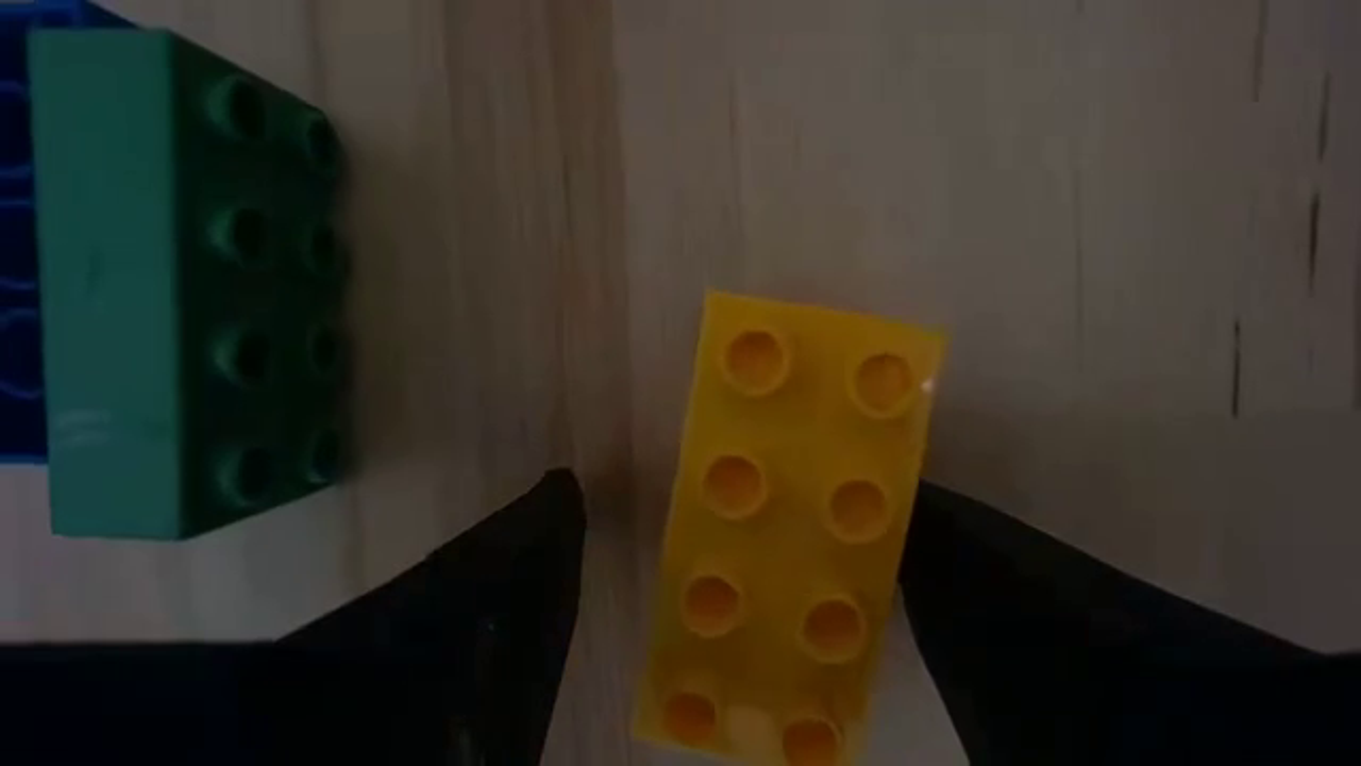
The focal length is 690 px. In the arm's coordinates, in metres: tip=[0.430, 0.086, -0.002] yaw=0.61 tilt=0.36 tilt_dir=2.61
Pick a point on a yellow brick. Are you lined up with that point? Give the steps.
Yellow brick: at (798, 522)
Where the gripper would land: (748, 508)
Offset right in the picture ≈ 0.007 m
Offset up in the picture ≈ 0.003 m
Picture right, in the arm's axes = (cos(yaw), sin(yaw)) = (cos(0.61), sin(0.61)) = (0.820, 0.573)
Picture up, in the arm's axes = (-sin(yaw), cos(yaw)) = (-0.573, 0.820)
Move = offset right × picture right + offset up × picture up = 0.007 × (0.820, 0.573) + 0.003 × (-0.573, 0.820) = (0.004, 0.006) m
Goal = tip + move = (0.430, 0.086) + (0.004, 0.006) = (0.434, 0.092) m
Length of the move = √(0.004² + 0.006²) = 0.007 m
Lined up (within 0.02 m)? 0.007 < 0.02, so yes
